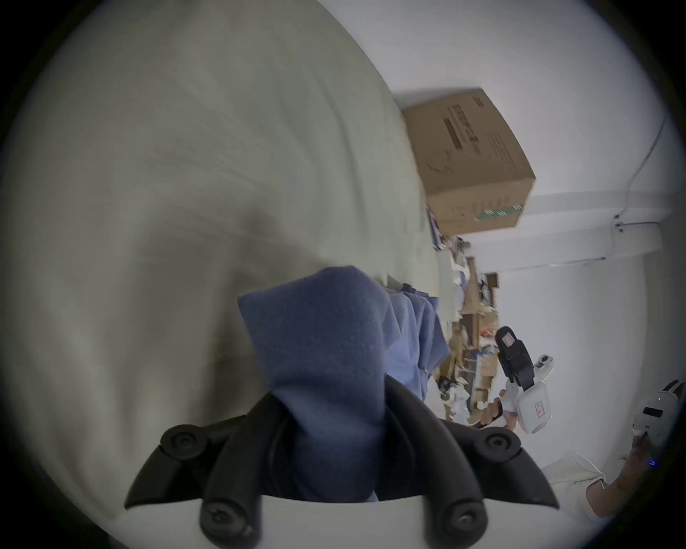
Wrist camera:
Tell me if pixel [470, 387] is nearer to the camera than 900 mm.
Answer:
no
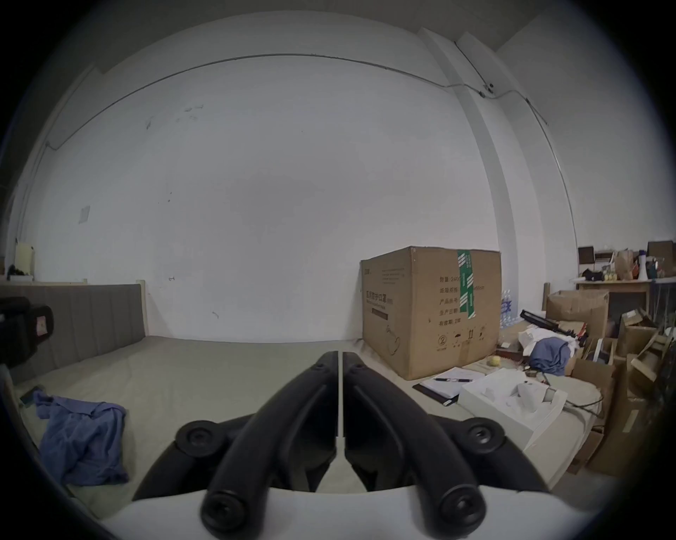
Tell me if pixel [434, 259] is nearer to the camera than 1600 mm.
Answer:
yes
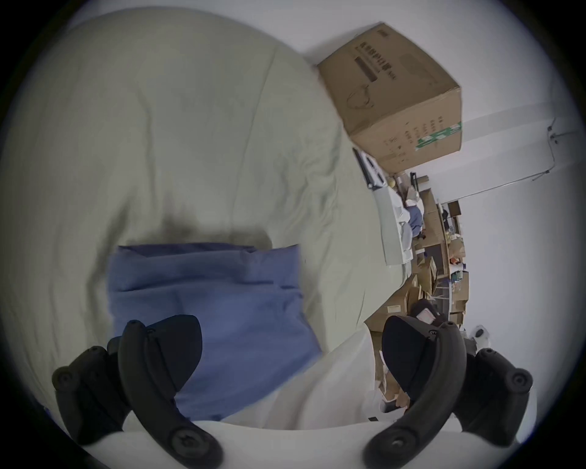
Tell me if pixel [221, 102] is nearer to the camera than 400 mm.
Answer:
yes
